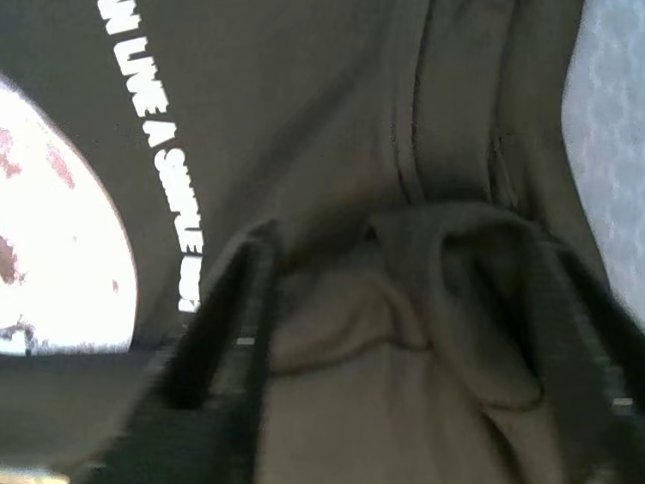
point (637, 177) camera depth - 0.125 metres
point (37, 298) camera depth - 0.187 metres
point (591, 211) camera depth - 0.125 metres
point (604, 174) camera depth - 0.126 metres
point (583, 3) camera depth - 0.112 metres
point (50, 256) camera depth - 0.181 metres
